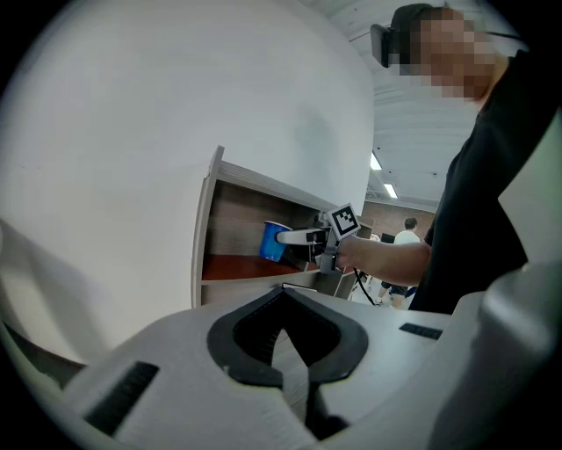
Depth of point x=401, y=214 from the viewer?
=> 155.1 inches
i need the depth for point x=291, y=268
=> 16.7 inches
30 inches — is point x=306, y=161 closer than that to the camera? Reply YES or NO.
=> YES
I'd like the distance from the camera to point x=230, y=221.
=> 15.0 inches
Compare point x=262, y=187 with point x=372, y=288: which one is closer to the camera?
=> Point x=262, y=187
Point x=261, y=250 is less than 6 inches from camera, true? Reply YES or NO.
=> NO
Please give distance of point x=261, y=250 from point x=291, y=268.
=> 6.9 inches
